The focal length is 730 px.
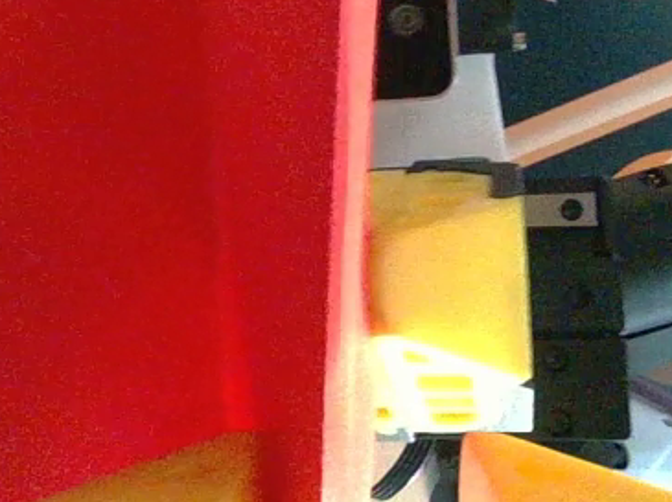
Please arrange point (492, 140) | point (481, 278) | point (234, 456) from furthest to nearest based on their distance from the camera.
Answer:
1. point (492, 140)
2. point (481, 278)
3. point (234, 456)

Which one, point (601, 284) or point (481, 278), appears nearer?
point (481, 278)

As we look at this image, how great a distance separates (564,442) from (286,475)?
4.90 inches

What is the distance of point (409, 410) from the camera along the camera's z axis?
0.478 ft

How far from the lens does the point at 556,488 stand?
7.6 centimetres

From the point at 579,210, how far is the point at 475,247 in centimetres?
8.3

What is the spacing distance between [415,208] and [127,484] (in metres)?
0.070

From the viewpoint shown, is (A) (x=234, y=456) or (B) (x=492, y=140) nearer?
(A) (x=234, y=456)

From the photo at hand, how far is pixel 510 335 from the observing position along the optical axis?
0.122 m

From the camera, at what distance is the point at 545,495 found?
2.93 inches

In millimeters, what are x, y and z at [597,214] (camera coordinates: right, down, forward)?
(69, -10, 192)

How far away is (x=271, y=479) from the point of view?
3.81 inches

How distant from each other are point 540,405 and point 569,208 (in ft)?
0.170

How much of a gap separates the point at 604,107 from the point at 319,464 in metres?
0.661

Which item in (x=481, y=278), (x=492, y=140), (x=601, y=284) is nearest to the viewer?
(x=481, y=278)

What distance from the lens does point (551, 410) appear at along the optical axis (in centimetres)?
18.4

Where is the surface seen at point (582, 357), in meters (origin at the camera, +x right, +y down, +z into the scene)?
(0.062, 0.027, 0.183)

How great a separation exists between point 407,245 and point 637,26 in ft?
2.110

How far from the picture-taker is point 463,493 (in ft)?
0.305

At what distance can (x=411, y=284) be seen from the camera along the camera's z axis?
0.372ft

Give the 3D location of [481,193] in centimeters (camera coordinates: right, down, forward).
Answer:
(2.8, -1.1, 13.8)

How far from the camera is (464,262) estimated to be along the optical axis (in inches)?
4.69
